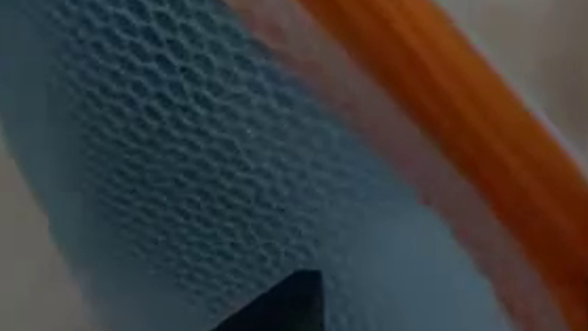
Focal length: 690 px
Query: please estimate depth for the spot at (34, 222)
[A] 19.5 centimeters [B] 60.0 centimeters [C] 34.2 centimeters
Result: [C]
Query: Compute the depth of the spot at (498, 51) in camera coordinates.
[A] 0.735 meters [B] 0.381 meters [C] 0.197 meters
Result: [B]
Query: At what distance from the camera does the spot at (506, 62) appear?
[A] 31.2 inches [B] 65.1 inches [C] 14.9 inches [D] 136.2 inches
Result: [C]
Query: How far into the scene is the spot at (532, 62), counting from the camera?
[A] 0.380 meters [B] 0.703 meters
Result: [A]
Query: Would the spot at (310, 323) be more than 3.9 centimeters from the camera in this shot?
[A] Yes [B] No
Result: [A]
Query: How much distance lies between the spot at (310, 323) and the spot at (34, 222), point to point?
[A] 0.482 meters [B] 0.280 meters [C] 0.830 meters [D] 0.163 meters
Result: [B]
